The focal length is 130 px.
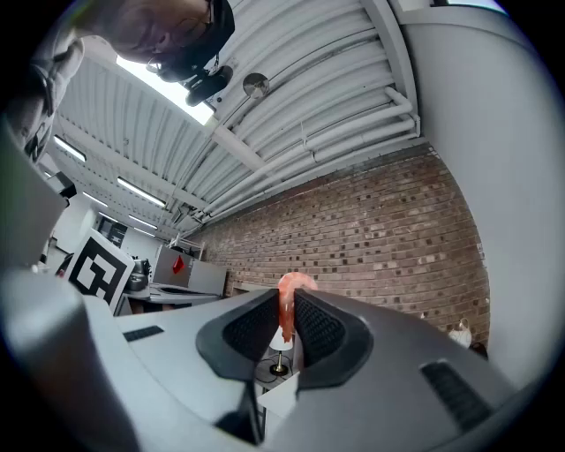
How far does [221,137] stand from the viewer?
1.168 m

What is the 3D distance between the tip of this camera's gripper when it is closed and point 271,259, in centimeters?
135.5

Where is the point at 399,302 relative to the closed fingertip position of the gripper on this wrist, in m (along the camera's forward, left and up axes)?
(0.524, -0.737, -0.449)

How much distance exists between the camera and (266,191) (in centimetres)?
169.4

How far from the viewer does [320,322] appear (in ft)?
0.241

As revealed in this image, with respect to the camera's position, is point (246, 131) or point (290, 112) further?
point (246, 131)

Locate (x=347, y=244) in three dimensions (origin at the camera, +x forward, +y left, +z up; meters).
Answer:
(1.004, -0.489, -0.157)

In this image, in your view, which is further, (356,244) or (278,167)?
(278,167)

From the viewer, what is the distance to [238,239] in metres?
1.938

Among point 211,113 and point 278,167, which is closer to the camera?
point 211,113

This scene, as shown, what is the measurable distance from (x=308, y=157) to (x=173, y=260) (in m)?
1.752

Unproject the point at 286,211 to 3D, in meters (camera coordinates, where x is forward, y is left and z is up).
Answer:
(1.558, -0.006, 0.153)

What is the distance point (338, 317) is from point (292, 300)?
0.051m

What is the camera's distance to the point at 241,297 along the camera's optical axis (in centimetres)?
8.8

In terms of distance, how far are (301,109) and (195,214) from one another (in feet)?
9.070

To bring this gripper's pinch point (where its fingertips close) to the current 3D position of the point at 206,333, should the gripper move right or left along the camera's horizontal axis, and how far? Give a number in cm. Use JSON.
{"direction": "left", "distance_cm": 2.8}

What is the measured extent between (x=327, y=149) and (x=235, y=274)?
6.045 feet

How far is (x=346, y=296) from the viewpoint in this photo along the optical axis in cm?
85.6

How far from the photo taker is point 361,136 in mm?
942

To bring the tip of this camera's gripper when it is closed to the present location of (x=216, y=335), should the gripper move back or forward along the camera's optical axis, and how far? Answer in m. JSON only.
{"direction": "back", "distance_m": 0.062}

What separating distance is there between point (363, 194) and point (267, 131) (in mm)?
1218

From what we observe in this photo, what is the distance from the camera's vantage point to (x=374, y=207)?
0.969m

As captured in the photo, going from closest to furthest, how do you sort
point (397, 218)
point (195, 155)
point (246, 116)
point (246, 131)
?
point (397, 218)
point (246, 116)
point (246, 131)
point (195, 155)

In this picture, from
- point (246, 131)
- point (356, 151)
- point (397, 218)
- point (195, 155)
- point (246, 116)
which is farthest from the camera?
point (195, 155)

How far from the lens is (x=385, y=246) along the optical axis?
2.696 feet

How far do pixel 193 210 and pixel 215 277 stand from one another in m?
2.074

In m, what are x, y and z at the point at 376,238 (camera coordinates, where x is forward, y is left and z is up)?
(0.881, -0.673, -0.107)
